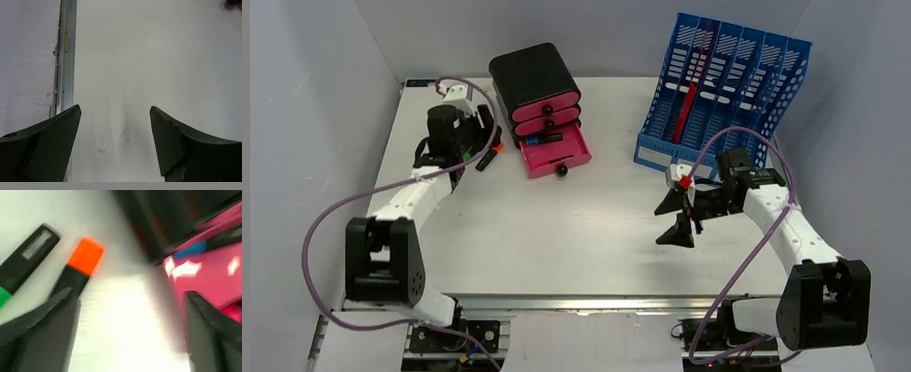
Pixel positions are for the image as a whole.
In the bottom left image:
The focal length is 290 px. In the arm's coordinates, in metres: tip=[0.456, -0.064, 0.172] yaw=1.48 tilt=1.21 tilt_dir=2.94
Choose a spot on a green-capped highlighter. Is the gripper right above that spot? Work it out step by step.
Green-capped highlighter: pixel (14, 272)
Where the gripper would land: (96, 325)
Error right in the picture ≈ -0.080 m
Error up in the picture ≈ 0.044 m
Picture right, in the arm's axes = (cos(yaw), sin(yaw)) = (cos(1.48), sin(1.48)) = (0.091, 0.996)
Picture up, in the arm's axes = (-sin(yaw), cos(yaw)) = (-0.996, 0.091)
Move = error right × picture right + error up × picture up = -0.080 × (0.091, 0.996) + 0.044 × (-0.996, 0.091) = (-0.051, -0.076) m
New position = tip + move = (0.456, -0.064) + (-0.051, -0.076) = (0.405, -0.140) m
Distance to move = √((-0.051)² + (-0.076)²) = 0.092 m
Lined up (within 0.02 m)? 0.092 ≥ 0.02, so no
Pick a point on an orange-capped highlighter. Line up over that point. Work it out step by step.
Orange-capped highlighter: pixel (81, 261)
Where the gripper would land: (96, 325)
Error right in the picture ≈ -0.020 m
Error up in the picture ≈ 0.059 m
Picture right, in the arm's axes = (cos(yaw), sin(yaw)) = (cos(1.48), sin(1.48)) = (0.091, 0.996)
Picture up, in the arm's axes = (-sin(yaw), cos(yaw)) = (-0.996, 0.091)
Move = error right × picture right + error up × picture up = -0.020 × (0.091, 0.996) + 0.059 × (-0.996, 0.091) = (-0.061, -0.015) m
New position = tip + move = (0.456, -0.064) + (-0.061, -0.015) = (0.395, -0.079) m
Distance to move = √((-0.061)² + (-0.015)²) = 0.063 m
Lined up before moving (within 0.02 m)? 0.063 ≥ 0.02, so no
